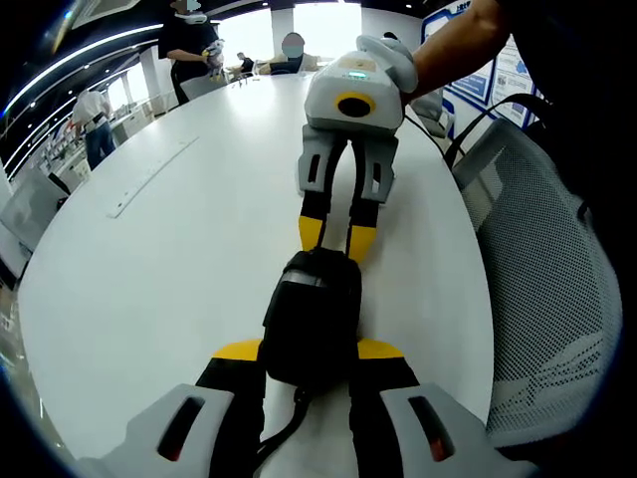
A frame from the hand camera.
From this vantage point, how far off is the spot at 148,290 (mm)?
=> 185 millimeters
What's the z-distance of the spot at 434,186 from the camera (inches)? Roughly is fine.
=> 12 inches
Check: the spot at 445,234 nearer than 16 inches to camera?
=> Yes
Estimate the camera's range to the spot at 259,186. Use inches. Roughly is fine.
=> 11 inches
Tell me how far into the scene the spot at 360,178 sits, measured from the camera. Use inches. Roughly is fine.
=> 7 inches
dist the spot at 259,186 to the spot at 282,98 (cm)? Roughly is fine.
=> 60 centimeters
